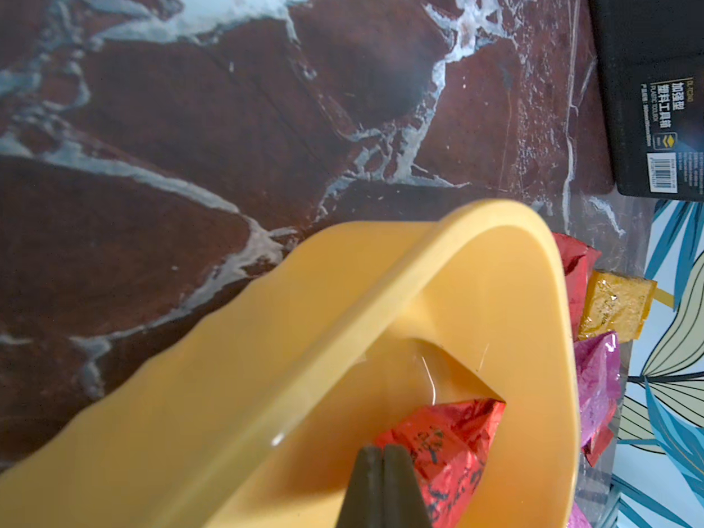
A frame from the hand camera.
> Give the depth of point (546, 310) relative to the camera. Give it in m. Answer in JSON.
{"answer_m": 0.118}
> Point (118, 263) — depth in m? Answer in JSON.
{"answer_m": 0.098}
> Who is nearer to the camera, point (30, 90) or point (365, 106)? Answer in JSON.
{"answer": "point (30, 90)"}
> What is the distance between the camera and point (8, 49) in m? Answer in JSON.
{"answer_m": 0.080}
> Could you estimate how far point (571, 203) is from the camera in m? Answer in JSON.
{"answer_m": 0.280}
> Between point (365, 106) and point (8, 49), how far is it in m? Answer in JSON.
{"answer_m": 0.095}
